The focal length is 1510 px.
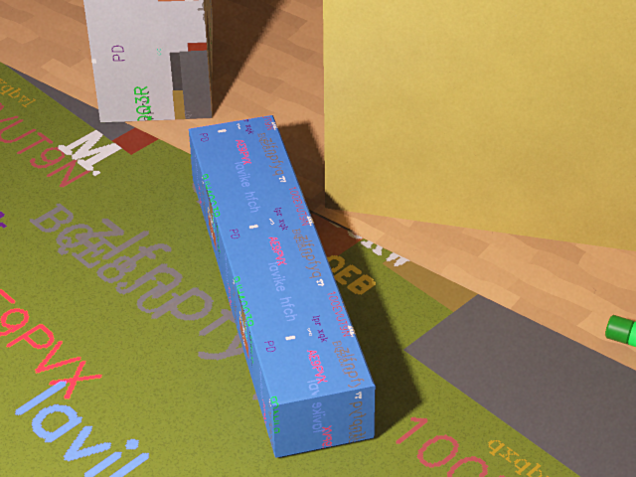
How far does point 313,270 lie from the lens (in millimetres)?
676

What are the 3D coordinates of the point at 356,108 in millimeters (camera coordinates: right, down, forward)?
(18, -61, 713)

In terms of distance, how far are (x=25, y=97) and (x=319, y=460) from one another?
30.4 cm

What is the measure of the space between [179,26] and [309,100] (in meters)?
0.091

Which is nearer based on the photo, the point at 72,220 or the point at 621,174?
the point at 621,174

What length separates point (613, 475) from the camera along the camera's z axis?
0.635m

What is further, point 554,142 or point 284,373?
point 554,142

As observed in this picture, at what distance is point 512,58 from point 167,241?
0.195 meters

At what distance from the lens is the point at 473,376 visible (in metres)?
0.677

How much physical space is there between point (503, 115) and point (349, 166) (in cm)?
8.4

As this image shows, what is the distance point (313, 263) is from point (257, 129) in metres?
0.101

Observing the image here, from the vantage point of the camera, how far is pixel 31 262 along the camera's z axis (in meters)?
0.735

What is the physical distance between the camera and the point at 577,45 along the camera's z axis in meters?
0.662

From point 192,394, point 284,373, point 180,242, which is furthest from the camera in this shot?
point 180,242

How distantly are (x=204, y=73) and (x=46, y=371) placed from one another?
19.5 centimetres

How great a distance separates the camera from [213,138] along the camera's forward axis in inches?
29.39

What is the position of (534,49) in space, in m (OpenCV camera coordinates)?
(0.096, -0.084, 0.669)

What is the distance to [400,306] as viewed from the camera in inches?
27.96

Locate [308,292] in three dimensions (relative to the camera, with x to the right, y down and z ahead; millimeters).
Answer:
(-4, 24, 666)

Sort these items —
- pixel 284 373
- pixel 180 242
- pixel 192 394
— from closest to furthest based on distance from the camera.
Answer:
1. pixel 284 373
2. pixel 192 394
3. pixel 180 242

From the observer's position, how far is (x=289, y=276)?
0.673 metres

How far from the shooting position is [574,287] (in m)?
0.716
